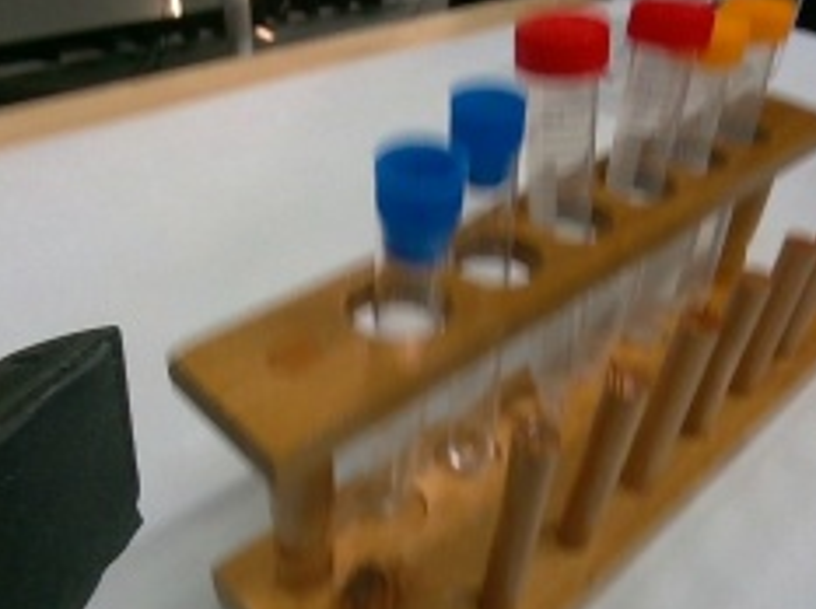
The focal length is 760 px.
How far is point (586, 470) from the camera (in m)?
0.182
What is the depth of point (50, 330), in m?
0.277
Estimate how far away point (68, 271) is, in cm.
30.7
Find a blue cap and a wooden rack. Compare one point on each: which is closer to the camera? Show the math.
Blue cap: at (422, 169), depth ≈ 14.8 cm
Wooden rack: at (348, 593), depth ≈ 18.2 cm
Compare the depths: 14.8 < 18.2
Answer: blue cap
